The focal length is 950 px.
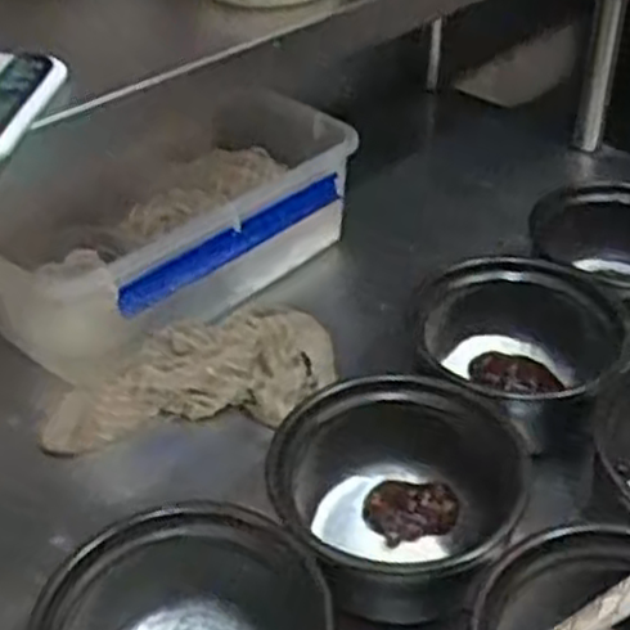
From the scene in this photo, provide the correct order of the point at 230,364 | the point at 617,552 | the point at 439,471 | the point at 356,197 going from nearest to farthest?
1. the point at 617,552
2. the point at 439,471
3. the point at 230,364
4. the point at 356,197

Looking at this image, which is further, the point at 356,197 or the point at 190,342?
the point at 356,197

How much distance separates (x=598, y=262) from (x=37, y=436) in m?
0.546

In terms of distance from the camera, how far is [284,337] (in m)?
0.860

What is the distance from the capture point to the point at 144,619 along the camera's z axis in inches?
24.93

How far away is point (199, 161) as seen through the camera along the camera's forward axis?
102.6 cm

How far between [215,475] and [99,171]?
0.399 m

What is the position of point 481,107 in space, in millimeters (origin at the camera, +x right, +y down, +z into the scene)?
(235, -293, 1324)

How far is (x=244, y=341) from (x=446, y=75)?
63.3 cm

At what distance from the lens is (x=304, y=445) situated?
2.197ft

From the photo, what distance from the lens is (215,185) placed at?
1.037 m

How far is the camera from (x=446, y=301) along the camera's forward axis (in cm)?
84.0

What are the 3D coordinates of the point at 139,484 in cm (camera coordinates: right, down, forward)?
(-13.7, 13.1, 74.7)

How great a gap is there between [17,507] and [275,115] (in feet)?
1.580

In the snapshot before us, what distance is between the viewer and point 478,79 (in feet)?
4.288

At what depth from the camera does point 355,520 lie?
70.2 cm

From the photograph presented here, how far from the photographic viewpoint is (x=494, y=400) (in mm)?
695

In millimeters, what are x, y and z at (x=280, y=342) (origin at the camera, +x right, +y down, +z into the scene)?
(-31, 25, 856)

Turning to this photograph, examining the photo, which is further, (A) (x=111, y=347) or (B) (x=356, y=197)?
(B) (x=356, y=197)

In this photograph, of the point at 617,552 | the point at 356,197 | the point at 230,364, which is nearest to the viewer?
the point at 617,552

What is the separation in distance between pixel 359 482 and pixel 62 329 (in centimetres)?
29.5

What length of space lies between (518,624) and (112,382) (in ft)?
1.228

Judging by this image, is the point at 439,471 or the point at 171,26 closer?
the point at 439,471
